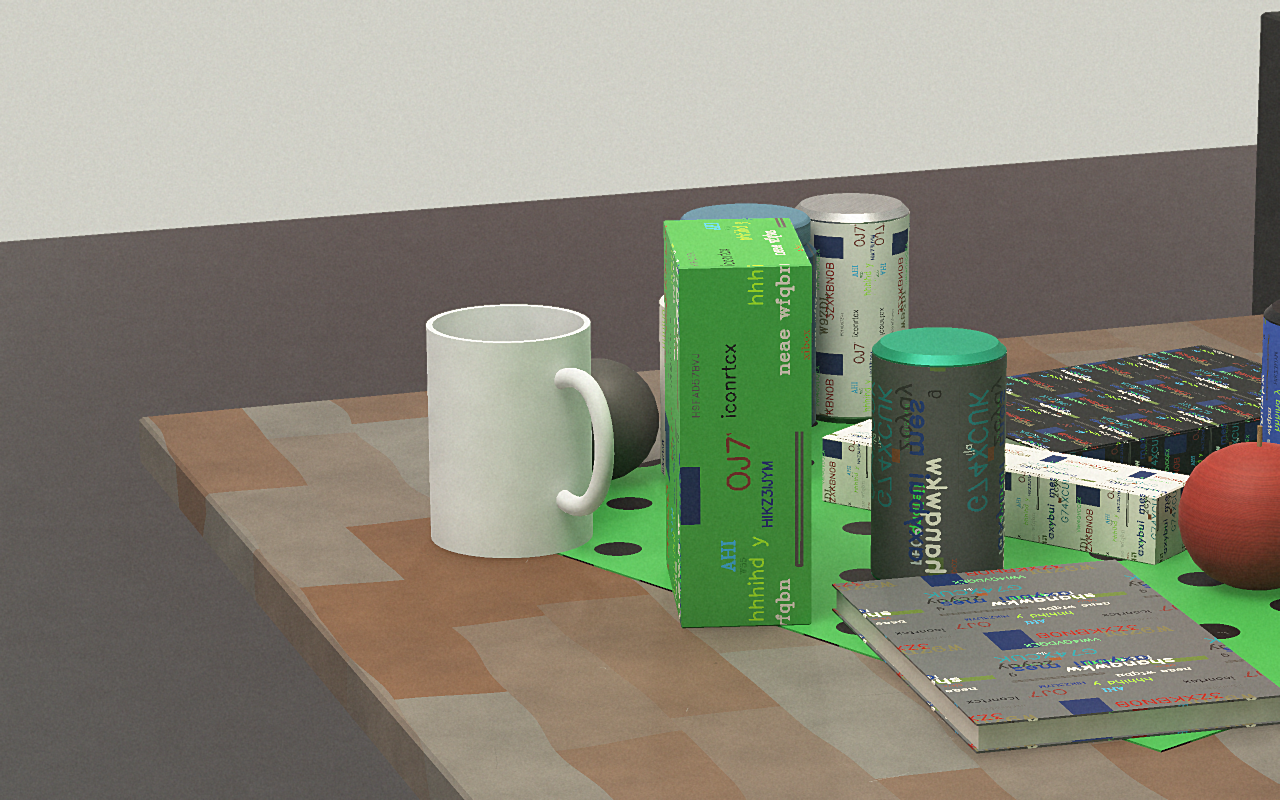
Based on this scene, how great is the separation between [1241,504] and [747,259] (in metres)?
0.271

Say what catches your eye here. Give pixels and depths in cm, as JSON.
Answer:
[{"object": "mug", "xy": [514, 431], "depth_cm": 205.2}]

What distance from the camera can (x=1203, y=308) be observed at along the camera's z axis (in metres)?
5.987

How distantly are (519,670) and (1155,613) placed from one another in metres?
0.302

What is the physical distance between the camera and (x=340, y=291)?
6.146 m

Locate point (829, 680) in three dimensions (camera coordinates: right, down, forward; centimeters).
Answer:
(8.7, 12.9, 187.9)

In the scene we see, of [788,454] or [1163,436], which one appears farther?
[1163,436]

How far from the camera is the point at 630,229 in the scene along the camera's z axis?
6.554m

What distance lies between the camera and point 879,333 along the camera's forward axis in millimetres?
2304

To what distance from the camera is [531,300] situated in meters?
6.076

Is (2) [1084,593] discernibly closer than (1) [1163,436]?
Yes

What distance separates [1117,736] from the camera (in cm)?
179.4

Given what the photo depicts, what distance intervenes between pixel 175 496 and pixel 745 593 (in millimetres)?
447

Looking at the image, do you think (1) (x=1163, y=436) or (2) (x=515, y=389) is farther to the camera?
(1) (x=1163, y=436)

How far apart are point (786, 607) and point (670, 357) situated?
0.446 ft

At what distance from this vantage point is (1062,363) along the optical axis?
8.050 feet

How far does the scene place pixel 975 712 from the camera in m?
1.789

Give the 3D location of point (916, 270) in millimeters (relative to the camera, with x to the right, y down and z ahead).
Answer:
(424, -199, 6248)
